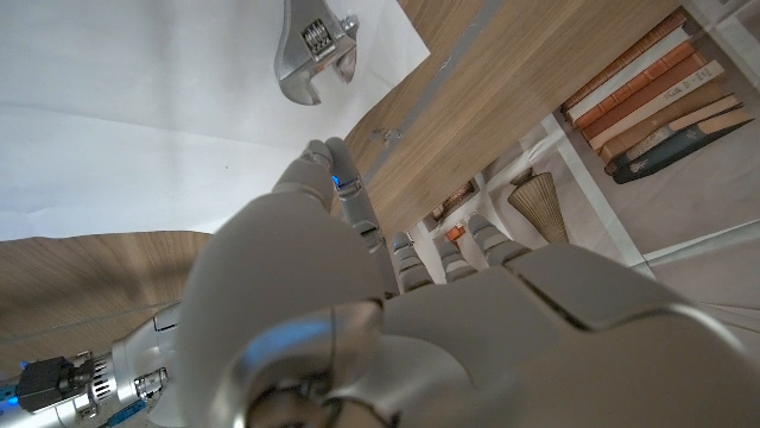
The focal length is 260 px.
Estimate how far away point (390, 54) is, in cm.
18.5
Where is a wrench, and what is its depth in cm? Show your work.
Pixel: (311, 50)
Edges: (277, 50), (356, 55)
Apparent size = sqrt((356 - 277)^2 + (55 - 50)^2) = 79 px
True size ≈ 5.0 cm
Distance = focal length * true size / apparent size = 260 * 5.0 / 79 = 16.5 cm
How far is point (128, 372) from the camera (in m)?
0.266
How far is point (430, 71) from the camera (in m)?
0.237
